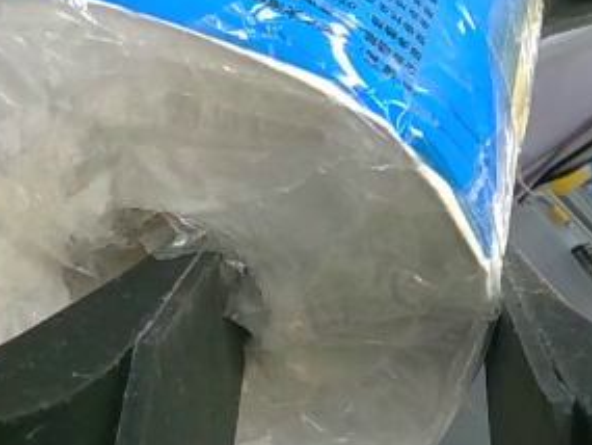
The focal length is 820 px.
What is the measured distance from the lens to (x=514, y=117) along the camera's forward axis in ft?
0.45

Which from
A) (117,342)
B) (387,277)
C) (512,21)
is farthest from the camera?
(512,21)

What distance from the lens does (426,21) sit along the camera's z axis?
0.384 feet

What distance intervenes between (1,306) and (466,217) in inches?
3.03

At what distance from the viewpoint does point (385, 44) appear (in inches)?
4.26

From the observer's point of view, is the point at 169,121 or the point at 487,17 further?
the point at 487,17

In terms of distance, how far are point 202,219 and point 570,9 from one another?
174mm

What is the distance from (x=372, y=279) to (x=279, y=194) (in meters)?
0.02

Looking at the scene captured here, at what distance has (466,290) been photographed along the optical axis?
11.3 cm

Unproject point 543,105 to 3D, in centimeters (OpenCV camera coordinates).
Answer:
(26.7, -12.6, 84.8)

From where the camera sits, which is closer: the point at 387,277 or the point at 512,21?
the point at 387,277

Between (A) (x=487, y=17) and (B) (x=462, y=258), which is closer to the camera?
(B) (x=462, y=258)

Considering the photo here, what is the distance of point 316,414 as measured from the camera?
0.455 ft

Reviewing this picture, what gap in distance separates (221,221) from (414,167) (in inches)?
1.15

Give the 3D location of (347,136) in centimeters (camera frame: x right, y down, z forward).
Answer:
(0.7, -1.1, 10.2)

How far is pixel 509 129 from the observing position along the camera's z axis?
0.438 feet

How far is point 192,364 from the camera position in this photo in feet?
0.36

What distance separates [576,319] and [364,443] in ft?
0.16

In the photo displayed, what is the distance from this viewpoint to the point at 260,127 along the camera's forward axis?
4.15 inches

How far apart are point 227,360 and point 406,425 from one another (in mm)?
31

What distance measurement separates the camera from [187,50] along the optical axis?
3.96 inches

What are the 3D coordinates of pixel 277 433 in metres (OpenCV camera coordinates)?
(-0.003, 0.036, 0.144)

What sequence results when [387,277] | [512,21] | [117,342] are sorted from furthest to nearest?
[512,21] → [387,277] → [117,342]
